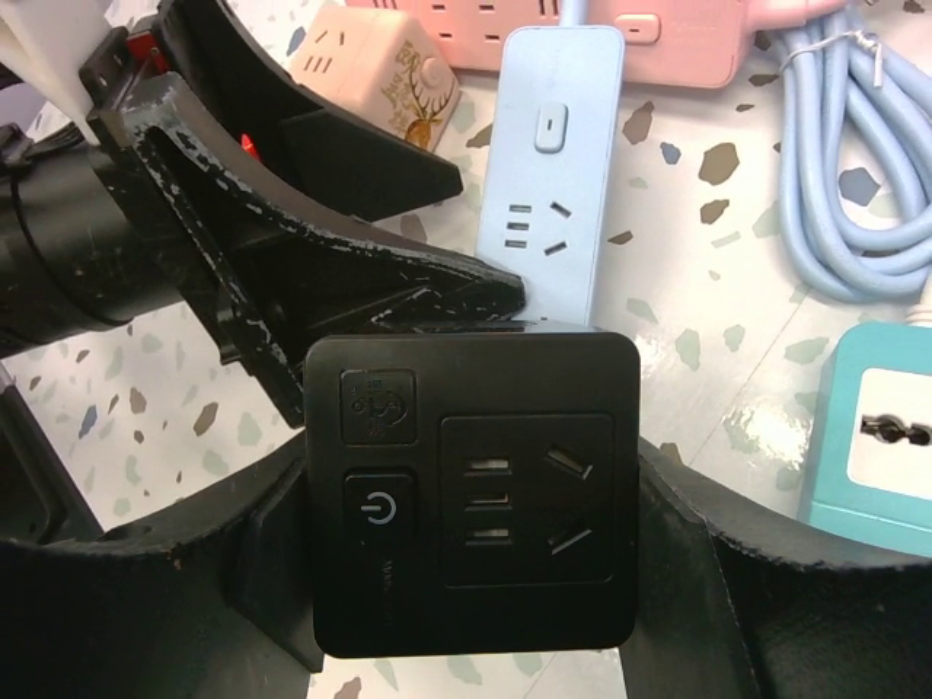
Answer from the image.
Question: After applying np.flipud to the image, which would appear lower, the black plug block at pixel (474,455) or the cream cube socket at pixel (367,58)?
Answer: The cream cube socket.

Question: Making a collage where they overlap and the real depth order is kept, which of the cream cube socket at pixel (367,58) or the black plug block at pixel (474,455) goes behind?
Answer: The cream cube socket.

